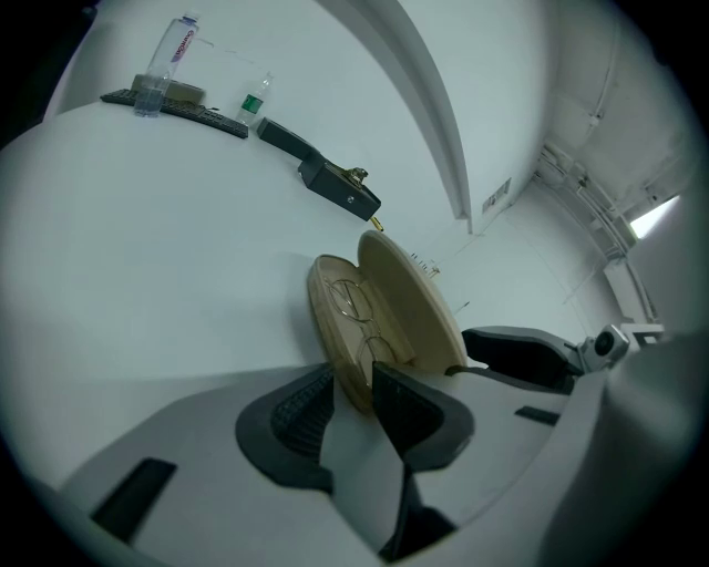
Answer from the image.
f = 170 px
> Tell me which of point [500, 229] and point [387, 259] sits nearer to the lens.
Between point [500, 229] and point [387, 259], the one closer to the camera is point [387, 259].
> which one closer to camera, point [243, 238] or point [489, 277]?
Measured from the camera, the closer of point [243, 238] and point [489, 277] is point [243, 238].
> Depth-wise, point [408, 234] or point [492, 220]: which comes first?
Between point [408, 234] and point [492, 220], the lens is nearest to point [408, 234].
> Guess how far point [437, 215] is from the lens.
Looking through the camera, point [437, 215] is about 1.67 metres away.
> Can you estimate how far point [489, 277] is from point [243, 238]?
Measured point to point, point [243, 238] and point [489, 277] are 3.03 metres apart.
